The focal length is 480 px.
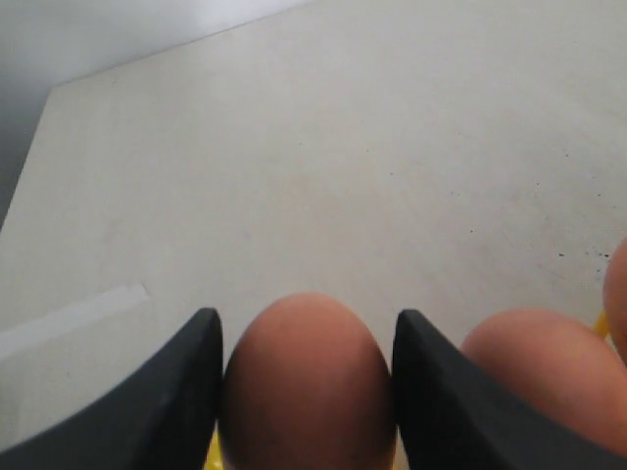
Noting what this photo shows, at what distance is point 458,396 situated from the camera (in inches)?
3.14

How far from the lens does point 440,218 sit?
0.840 feet

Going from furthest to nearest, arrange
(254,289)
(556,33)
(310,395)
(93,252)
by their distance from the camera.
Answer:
(556,33) > (93,252) > (254,289) > (310,395)

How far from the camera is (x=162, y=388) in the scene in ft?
0.266

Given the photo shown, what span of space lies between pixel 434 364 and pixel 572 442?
27mm

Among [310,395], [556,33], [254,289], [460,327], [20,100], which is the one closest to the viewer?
[310,395]

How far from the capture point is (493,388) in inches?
3.29

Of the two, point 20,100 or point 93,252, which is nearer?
point 93,252

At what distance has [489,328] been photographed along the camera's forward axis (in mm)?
123

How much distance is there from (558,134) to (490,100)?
0.060 metres

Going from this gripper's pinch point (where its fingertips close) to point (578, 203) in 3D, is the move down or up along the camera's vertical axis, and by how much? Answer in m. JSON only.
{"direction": "up", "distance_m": 0.038}

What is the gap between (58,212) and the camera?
1.145 feet

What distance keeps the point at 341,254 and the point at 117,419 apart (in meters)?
0.187

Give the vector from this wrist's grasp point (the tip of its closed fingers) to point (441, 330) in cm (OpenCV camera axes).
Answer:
(5.5, 1.7, 8.5)

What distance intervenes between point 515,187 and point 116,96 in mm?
401

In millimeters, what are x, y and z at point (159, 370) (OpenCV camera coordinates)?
(-27, 28, 87)

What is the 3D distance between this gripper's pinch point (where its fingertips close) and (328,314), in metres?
0.016

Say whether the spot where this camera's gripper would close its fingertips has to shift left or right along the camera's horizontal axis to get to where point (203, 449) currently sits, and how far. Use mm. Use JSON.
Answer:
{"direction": "left", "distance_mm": 22}

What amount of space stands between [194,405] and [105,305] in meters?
0.193

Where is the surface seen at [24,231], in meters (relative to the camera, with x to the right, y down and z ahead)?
(-0.200, 0.012, 0.340)

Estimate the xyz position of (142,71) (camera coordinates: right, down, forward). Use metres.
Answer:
(-0.185, -0.156, 0.531)

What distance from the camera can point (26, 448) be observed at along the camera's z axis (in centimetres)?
6.4

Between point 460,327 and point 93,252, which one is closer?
point 460,327

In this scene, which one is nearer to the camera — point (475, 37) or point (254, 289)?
point (254, 289)

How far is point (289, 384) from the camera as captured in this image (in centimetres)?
9.4

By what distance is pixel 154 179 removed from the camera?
13.92 inches

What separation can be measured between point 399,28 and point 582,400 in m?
0.422
